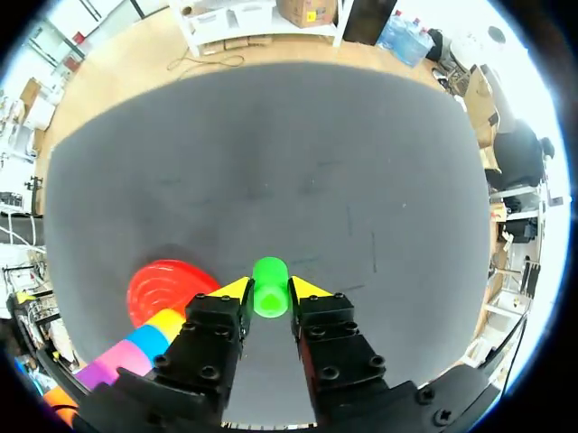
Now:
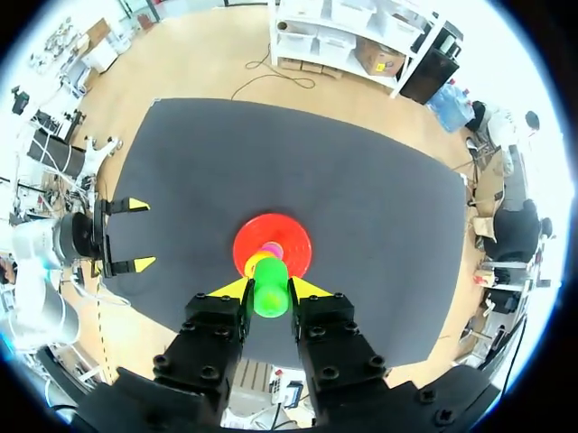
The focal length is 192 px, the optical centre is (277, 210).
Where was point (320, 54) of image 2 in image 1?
[240, 25]
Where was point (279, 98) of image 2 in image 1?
hidden
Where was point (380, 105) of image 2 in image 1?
[325, 56]
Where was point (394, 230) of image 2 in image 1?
[379, 220]
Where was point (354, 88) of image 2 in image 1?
[290, 49]
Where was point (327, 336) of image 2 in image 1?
on the gripper
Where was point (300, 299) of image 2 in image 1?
on the gripper
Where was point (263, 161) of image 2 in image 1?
[128, 181]
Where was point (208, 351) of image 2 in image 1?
on the gripper
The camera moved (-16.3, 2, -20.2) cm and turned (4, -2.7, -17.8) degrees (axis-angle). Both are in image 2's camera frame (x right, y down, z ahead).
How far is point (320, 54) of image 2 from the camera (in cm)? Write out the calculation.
Same point in image 1: (240, 25)
Lens distortion: too large to triangulate
Depth ≈ 109.3 cm
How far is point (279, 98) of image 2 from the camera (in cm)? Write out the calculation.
Same point in image 1: hidden, so can't triangulate
Depth ≈ 126.6 cm
